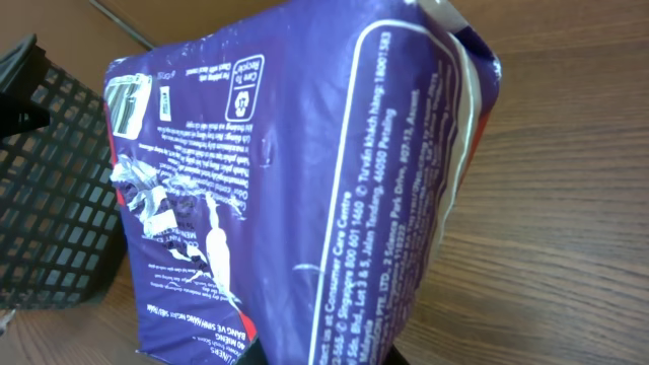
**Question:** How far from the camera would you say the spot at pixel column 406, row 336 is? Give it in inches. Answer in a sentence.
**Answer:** The distance between the lens and the spot at pixel column 406, row 336 is 12.1 in.

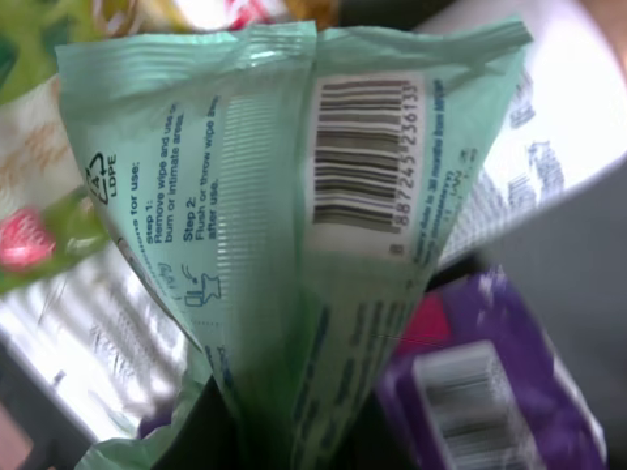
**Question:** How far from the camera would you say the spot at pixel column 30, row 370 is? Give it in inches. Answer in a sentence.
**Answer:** The distance between the lens and the spot at pixel column 30, row 370 is 5.8 in.

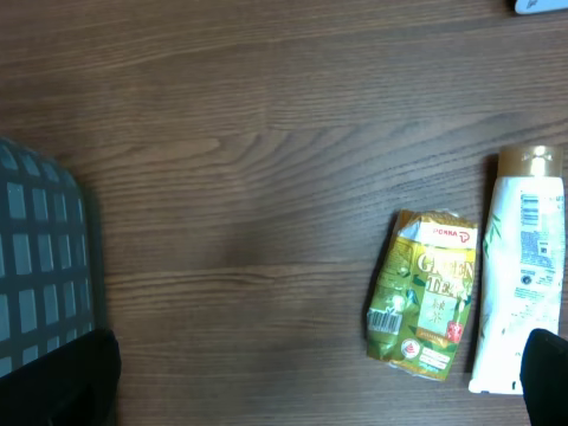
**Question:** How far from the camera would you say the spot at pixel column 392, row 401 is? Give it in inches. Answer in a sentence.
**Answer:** The distance between the lens and the spot at pixel column 392, row 401 is 13.3 in.

